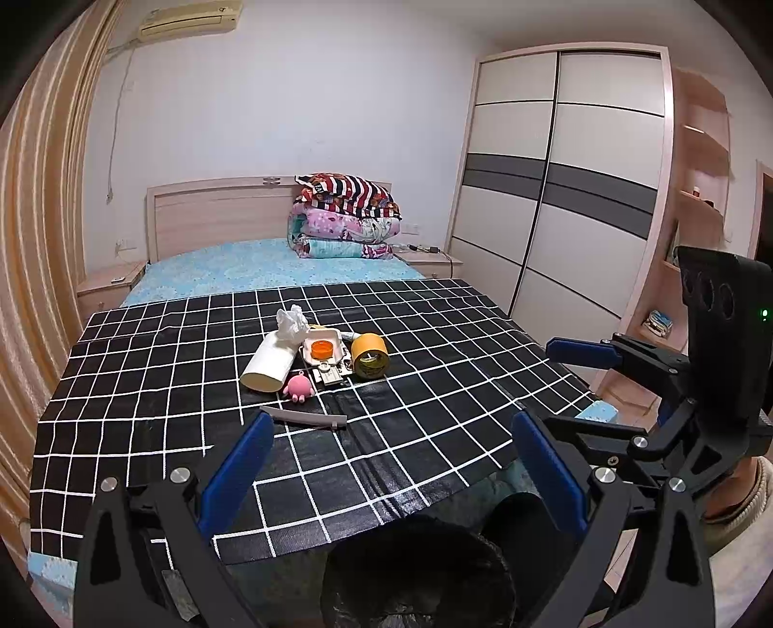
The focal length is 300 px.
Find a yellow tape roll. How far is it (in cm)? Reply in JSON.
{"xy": [368, 349], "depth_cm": 36.4}
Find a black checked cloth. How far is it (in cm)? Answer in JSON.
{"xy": [149, 389], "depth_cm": 27.7}
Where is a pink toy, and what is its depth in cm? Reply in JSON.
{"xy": [299, 389], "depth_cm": 32.2}
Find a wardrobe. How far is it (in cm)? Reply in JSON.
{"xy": [562, 186], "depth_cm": 153.2}
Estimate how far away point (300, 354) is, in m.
0.40
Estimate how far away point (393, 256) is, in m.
1.96
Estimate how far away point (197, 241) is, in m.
1.60
